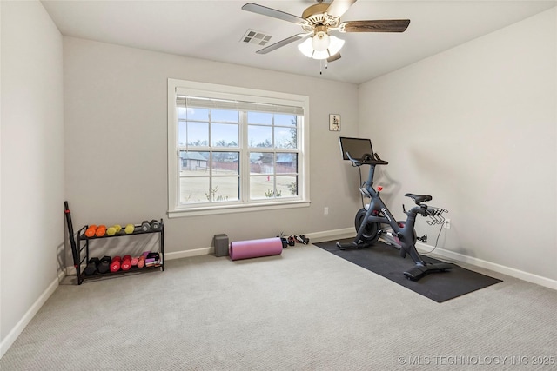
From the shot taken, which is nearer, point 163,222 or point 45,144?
point 45,144

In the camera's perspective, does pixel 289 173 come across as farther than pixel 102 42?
Yes

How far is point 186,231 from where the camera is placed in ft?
11.9

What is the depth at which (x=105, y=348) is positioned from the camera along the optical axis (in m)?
1.78

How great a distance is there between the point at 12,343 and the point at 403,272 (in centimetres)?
335

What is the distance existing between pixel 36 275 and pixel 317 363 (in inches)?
91.9

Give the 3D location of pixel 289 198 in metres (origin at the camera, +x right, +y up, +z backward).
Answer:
(0.17, -0.21, -4.41)

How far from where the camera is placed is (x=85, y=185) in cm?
311

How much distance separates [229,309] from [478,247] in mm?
2940

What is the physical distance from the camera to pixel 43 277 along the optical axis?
8.00 feet

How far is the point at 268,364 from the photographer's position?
5.36 feet

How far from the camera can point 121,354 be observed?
173 cm

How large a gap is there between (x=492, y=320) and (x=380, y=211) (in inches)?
70.9

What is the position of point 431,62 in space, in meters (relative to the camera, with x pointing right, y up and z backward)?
(2.03, 1.65, -3.67)

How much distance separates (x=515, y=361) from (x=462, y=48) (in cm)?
326

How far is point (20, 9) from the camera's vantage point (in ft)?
6.61

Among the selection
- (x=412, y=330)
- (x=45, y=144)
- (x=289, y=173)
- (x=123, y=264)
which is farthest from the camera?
(x=289, y=173)

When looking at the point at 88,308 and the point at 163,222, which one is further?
the point at 163,222

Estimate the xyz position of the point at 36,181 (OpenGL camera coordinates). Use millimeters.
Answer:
(-2002, 36, -2279)

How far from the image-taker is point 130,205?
3326 mm

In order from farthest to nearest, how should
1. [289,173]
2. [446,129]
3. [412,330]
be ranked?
[289,173]
[446,129]
[412,330]

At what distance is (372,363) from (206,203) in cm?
279

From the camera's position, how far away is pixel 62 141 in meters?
2.95
